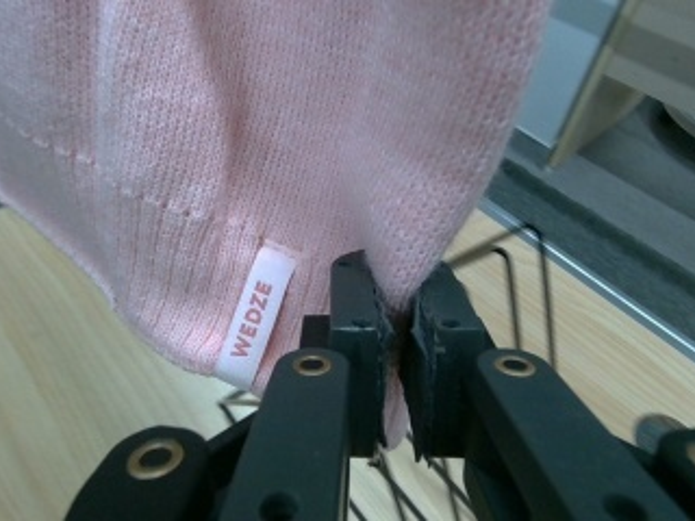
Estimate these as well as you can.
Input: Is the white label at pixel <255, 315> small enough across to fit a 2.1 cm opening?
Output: Yep.
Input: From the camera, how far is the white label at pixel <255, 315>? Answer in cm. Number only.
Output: 13
